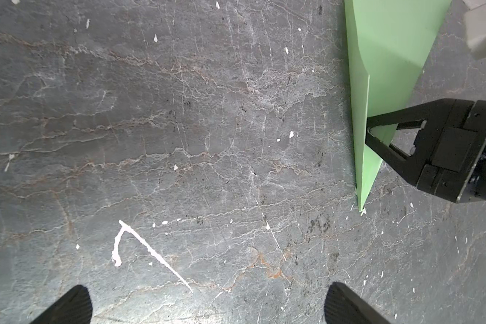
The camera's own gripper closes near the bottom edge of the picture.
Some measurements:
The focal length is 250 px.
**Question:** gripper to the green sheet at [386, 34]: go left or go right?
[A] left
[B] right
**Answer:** B

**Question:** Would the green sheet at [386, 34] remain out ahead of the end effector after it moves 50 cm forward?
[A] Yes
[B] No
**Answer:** B

